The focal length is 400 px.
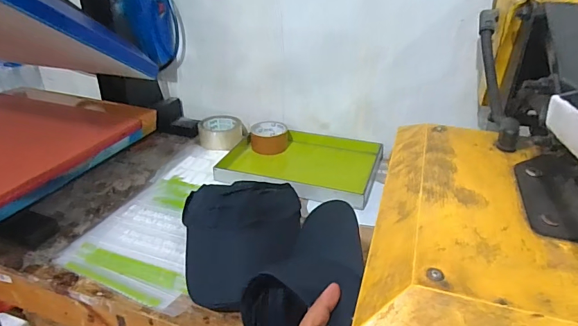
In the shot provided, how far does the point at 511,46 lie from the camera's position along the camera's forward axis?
2.032ft

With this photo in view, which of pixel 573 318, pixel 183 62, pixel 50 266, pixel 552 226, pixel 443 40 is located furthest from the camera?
pixel 183 62

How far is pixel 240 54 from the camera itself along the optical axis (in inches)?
35.45

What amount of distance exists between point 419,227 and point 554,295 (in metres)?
0.108

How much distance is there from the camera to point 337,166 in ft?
2.826

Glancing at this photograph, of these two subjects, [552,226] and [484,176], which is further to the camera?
[484,176]

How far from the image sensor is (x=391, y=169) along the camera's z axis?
0.488 metres

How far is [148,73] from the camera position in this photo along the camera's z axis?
0.719m

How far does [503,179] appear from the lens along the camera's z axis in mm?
428

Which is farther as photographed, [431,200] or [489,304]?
[431,200]

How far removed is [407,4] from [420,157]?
1.248ft

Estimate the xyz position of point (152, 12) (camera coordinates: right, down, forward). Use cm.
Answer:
(-28.6, -31.3, 83.7)

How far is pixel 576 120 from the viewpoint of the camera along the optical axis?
1.006ft

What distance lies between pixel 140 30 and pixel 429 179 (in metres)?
0.678

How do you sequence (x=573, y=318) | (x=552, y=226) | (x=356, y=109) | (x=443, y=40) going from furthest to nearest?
1. (x=356, y=109)
2. (x=443, y=40)
3. (x=552, y=226)
4. (x=573, y=318)

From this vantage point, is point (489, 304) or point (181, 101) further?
point (181, 101)

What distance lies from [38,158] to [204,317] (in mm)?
454

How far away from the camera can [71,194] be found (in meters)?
0.743

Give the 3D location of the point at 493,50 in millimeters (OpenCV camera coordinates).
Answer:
(322, -177, 633)

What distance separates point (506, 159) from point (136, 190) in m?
0.625

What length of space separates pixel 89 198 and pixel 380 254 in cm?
58.3

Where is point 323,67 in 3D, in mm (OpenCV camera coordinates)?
(73, -199, 837)

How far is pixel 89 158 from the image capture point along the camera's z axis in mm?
620
